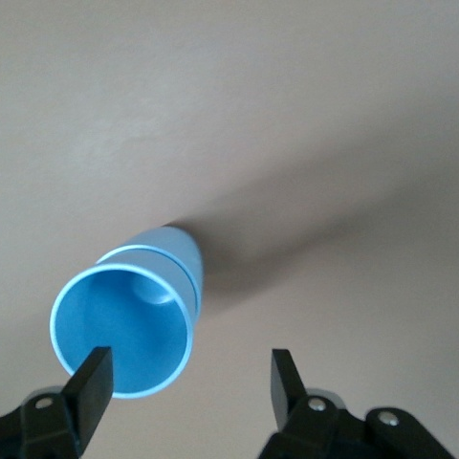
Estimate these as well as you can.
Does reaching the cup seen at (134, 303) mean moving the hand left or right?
Left.
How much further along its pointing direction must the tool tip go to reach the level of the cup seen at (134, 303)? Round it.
Roughly 14cm.
